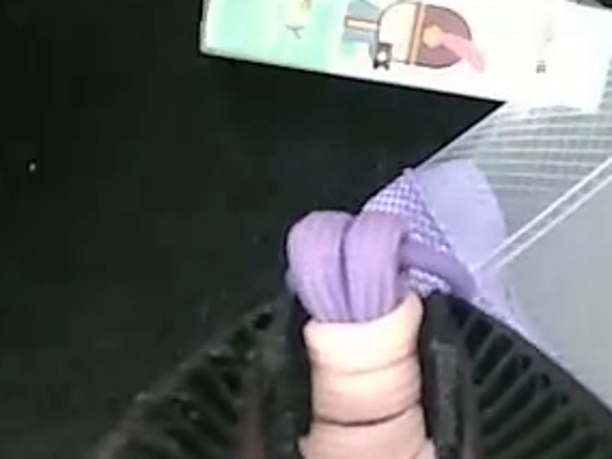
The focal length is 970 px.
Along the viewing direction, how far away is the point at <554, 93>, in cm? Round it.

16 centimetres

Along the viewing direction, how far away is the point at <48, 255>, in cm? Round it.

16 centimetres

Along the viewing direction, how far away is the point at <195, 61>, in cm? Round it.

16 centimetres

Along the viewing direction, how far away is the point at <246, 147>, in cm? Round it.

16 centimetres

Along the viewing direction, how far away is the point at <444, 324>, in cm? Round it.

12 centimetres

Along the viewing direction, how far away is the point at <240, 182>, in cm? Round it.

16 centimetres

